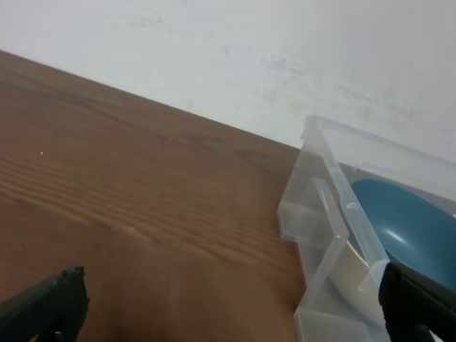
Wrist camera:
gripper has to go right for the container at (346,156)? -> Yes.
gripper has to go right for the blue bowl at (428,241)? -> Yes.
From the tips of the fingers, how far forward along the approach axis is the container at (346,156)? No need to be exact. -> 0.30 meters.
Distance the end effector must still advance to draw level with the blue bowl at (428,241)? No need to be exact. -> 0.22 meters.
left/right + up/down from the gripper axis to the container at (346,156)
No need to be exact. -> 0.16 meters to the right and 0.09 meters down.
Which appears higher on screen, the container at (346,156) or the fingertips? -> The container at (346,156).
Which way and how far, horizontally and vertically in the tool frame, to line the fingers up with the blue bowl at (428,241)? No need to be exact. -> 0.24 meters to the right and 0.16 meters down.
